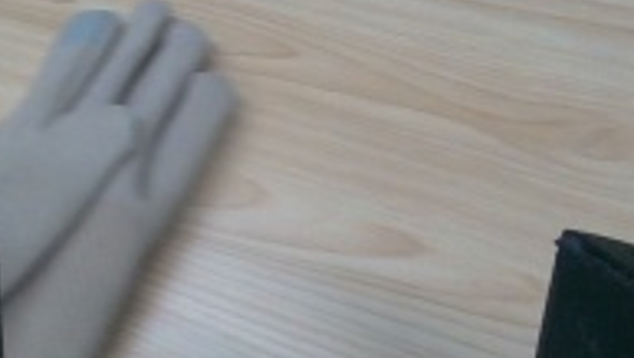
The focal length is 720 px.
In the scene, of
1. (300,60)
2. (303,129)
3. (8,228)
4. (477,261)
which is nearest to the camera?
(8,228)

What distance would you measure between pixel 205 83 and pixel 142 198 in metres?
0.049

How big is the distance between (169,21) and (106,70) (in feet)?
0.115

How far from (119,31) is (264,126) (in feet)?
0.196

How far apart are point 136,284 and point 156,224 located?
18mm

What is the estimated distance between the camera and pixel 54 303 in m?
0.186

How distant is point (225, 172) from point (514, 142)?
91 mm

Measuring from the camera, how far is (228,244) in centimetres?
21.2

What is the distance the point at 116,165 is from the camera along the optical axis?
205 mm

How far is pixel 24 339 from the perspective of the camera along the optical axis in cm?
18.2

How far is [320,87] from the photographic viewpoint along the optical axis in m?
0.254

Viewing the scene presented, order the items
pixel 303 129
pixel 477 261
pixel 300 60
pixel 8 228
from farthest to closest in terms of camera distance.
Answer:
pixel 300 60
pixel 303 129
pixel 477 261
pixel 8 228

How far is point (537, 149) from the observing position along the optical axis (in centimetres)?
23.5

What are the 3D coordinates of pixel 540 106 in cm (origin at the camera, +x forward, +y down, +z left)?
(24.7, -2.3, -7.0)

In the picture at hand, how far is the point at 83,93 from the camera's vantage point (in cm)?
22.0

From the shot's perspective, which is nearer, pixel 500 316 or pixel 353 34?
pixel 500 316

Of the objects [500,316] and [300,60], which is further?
[300,60]

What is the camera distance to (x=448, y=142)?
23.7 cm

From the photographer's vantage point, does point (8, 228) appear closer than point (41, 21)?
Yes

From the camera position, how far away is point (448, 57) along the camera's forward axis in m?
0.262

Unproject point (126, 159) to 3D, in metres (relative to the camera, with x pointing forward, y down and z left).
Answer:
(0.206, -0.006, 0.056)

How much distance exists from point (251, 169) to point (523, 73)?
3.87 inches

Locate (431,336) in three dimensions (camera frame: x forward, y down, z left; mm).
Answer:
(194, 42, -30)
